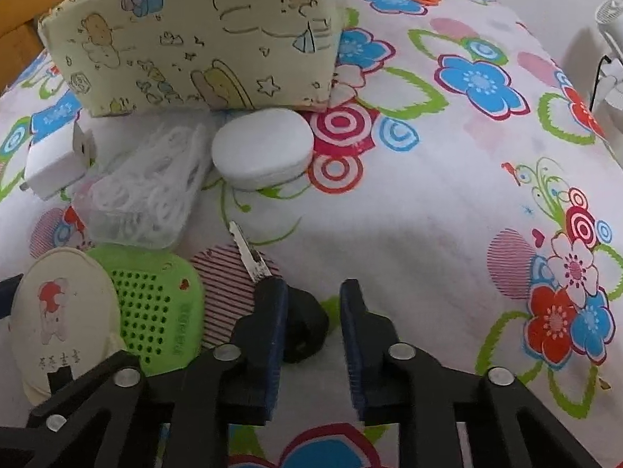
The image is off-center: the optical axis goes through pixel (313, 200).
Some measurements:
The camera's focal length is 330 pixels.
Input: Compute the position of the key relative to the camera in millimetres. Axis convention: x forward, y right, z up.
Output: (120, -2, -44)
